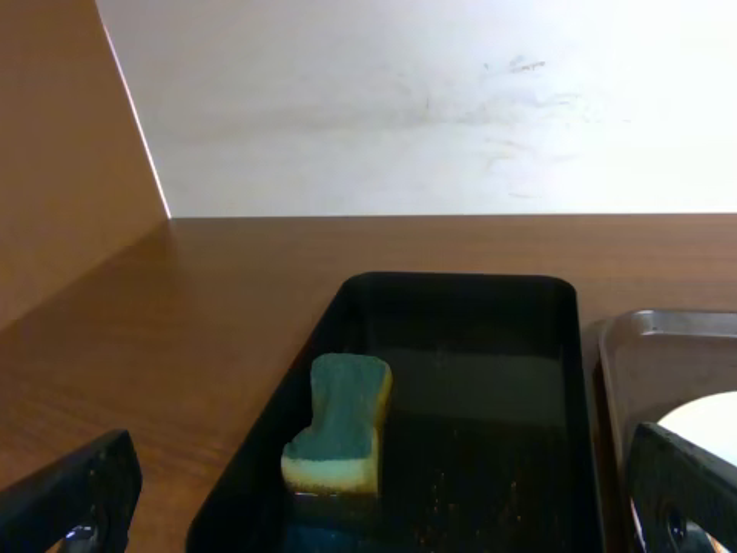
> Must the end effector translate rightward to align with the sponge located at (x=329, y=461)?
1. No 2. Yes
1. No
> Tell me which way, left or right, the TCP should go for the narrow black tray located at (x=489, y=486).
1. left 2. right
2. right
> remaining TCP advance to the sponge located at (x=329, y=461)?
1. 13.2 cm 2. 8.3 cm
1. 13.2 cm
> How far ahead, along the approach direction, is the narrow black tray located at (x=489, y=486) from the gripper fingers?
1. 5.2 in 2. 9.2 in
1. 5.2 in
